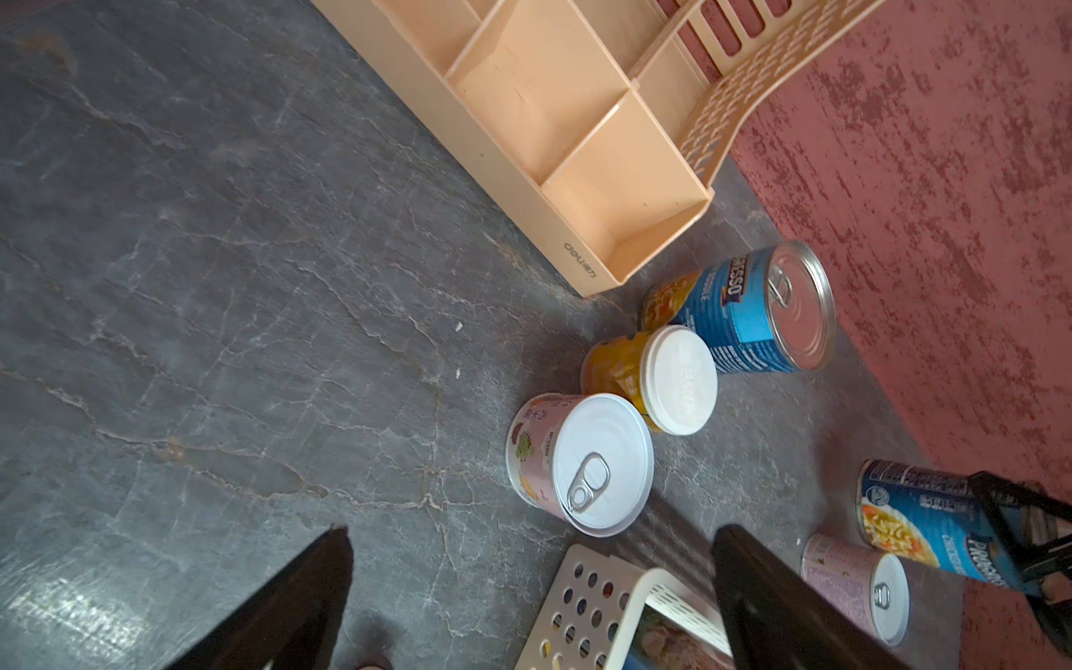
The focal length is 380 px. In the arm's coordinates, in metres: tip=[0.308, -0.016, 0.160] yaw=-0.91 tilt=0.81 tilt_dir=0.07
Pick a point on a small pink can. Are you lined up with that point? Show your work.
Small pink can: pixel (578, 440)
Spot straight below the gripper: (405, 464)
Gap right in the picture: about 0.083 m
Gap up in the picture: about 0.014 m
Picture right, in the arm's axes = (cos(yaw), sin(yaw)) = (cos(-0.91), sin(-0.91)) = (0.614, -0.790)
Picture up, in the arm's axes = (-sin(yaw), cos(yaw)) = (0.790, 0.614)
Move = gap right * picture right + gap up * picture up = 0.083 * (0.614, -0.790) + 0.014 * (0.790, 0.614) = (0.062, -0.057) m
New position = tip + move = (0.308, -0.016) + (0.062, -0.057) = (0.370, -0.073) m
Distance to move = sqrt(0.062^2 + (-0.057)^2) = 0.084 m
Lined up (within 0.02 m)? 0.084 >= 0.02, so no
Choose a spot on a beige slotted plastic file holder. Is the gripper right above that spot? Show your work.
Beige slotted plastic file holder: pixel (556, 91)
Spot straight below the gripper: (405, 464)
Gap right in the picture: about 0.072 m
Gap up in the picture: about 0.220 m
Picture right, in the arm's axes = (cos(yaw), sin(yaw)) = (cos(-0.91), sin(-0.91)) = (0.614, -0.790)
Picture up, in the arm's axes = (-sin(yaw), cos(yaw)) = (0.790, 0.614)
Move = gap right * picture right + gap up * picture up = 0.072 * (0.614, -0.790) + 0.220 * (0.790, 0.614) = (0.218, 0.078) m
New position = tip + move = (0.308, -0.016) + (0.218, 0.078) = (0.526, 0.062) m
Distance to move = sqrt(0.218^2 + 0.078^2) = 0.232 m
Lined up (within 0.02 m)? 0.232 >= 0.02, so no
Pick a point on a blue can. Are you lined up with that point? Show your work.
Blue can: pixel (757, 303)
Spot straight below the gripper: (405, 464)
Gap right in the picture: about 0.192 m
Gap up in the picture: about 0.091 m
Picture right, in the arm's axes = (cos(yaw), sin(yaw)) = (cos(-0.91), sin(-0.91)) = (0.614, -0.790)
Picture up, in the arm's axes = (-sin(yaw), cos(yaw)) = (0.790, 0.614)
Move = gap right * picture right + gap up * picture up = 0.192 * (0.614, -0.790) + 0.091 * (0.790, 0.614) = (0.190, -0.096) m
New position = tip + move = (0.308, -0.016) + (0.190, -0.096) = (0.498, -0.112) m
Distance to move = sqrt(0.190^2 + (-0.096)^2) = 0.213 m
Lined up (within 0.02 m)? 0.213 >= 0.02, so no
